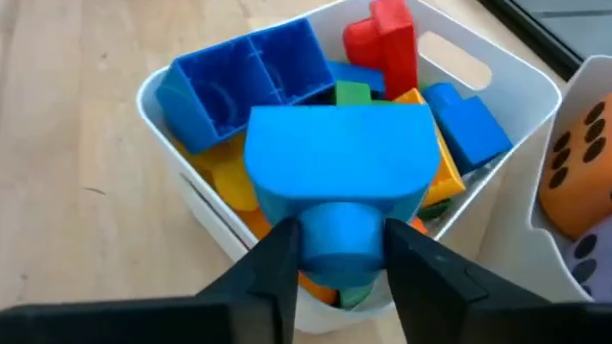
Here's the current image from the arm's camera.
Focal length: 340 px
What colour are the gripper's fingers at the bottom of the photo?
Black
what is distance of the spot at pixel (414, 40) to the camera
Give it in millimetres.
184 mm
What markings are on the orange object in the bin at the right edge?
It has dark, roundish spots in rows.
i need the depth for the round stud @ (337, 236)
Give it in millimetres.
97 mm
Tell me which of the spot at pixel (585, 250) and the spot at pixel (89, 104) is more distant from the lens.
the spot at pixel (89, 104)
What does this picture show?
A black gripper holds a toy brick over a bin of colourful building bricks on a wooden surface, with another bin at the right.
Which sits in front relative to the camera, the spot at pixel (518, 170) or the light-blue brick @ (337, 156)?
the light-blue brick @ (337, 156)
